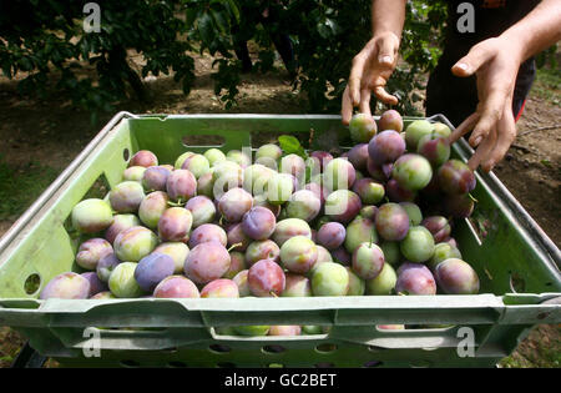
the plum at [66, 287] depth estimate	52.3 centimeters
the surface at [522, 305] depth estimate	43.3 centimeters
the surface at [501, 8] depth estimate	73.5 centimeters
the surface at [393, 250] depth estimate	58.8 centimeters
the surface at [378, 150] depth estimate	60.0 centimeters
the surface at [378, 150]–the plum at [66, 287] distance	35.7 centimeters
